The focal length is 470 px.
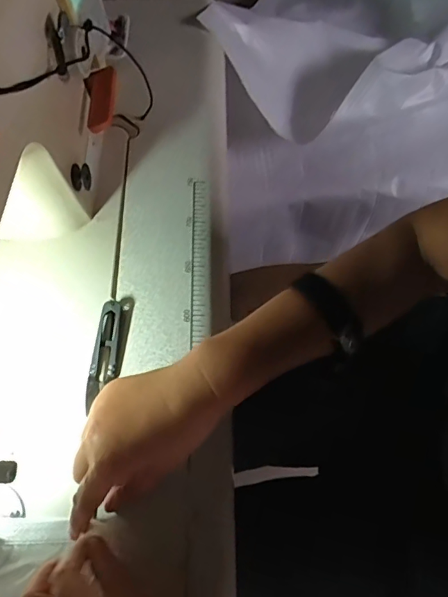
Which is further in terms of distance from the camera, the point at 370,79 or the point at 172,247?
the point at 370,79

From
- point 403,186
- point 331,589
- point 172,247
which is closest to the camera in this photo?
point 172,247

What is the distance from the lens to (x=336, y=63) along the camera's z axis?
2.566ft

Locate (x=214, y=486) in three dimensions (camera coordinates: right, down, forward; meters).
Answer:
(-0.008, 0.159, 0.402)

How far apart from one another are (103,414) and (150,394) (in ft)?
0.118

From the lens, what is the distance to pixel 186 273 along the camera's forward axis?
458 millimetres

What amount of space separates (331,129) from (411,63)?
0.223 m

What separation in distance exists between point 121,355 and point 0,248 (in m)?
0.168

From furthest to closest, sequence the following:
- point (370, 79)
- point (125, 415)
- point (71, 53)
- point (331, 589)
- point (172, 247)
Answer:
point (370, 79) > point (331, 589) > point (172, 247) > point (71, 53) > point (125, 415)

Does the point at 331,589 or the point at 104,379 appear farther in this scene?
the point at 331,589

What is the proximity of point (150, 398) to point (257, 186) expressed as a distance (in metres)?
0.435

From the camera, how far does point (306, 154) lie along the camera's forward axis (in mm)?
706

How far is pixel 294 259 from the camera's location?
2.706 feet

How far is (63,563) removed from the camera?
31.0 cm

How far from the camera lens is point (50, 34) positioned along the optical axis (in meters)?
0.383

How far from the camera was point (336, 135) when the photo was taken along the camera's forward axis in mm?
700

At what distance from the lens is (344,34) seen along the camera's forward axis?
0.823 metres

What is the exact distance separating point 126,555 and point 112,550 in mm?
11

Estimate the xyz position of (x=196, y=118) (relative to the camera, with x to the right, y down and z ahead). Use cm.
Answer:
(-3.3, -21.8, 56.4)

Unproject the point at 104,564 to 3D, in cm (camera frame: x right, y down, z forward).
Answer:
(-8.1, 18.0, 32.8)

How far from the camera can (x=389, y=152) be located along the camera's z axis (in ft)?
2.377

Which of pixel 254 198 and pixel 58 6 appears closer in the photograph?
pixel 58 6

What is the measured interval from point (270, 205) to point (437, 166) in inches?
11.42
